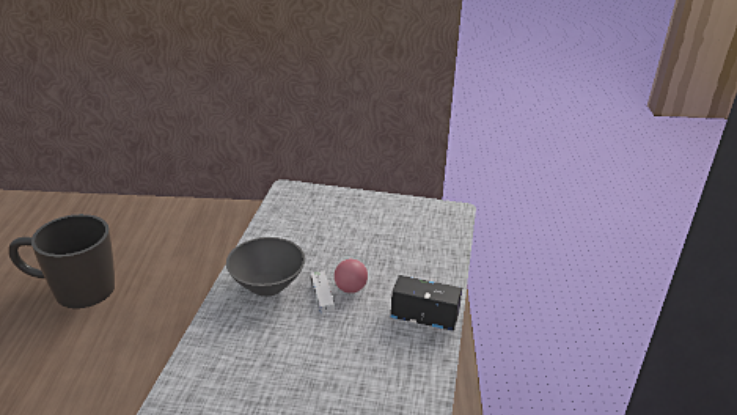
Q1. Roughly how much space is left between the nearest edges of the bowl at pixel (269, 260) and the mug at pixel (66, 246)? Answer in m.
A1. 0.13

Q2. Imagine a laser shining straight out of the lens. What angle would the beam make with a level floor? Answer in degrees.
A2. 34

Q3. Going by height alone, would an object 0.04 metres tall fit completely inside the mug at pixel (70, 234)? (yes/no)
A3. yes

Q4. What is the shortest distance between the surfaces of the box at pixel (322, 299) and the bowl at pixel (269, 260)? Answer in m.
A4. 0.02

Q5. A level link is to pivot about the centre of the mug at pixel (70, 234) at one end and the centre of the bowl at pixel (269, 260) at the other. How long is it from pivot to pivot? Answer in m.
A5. 0.21

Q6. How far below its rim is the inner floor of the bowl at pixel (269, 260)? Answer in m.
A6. 0.03

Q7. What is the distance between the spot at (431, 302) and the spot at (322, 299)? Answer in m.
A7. 0.13

